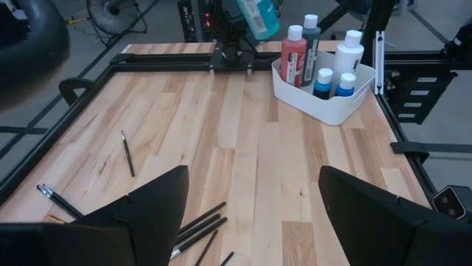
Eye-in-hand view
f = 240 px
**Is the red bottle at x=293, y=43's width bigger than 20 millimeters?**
yep

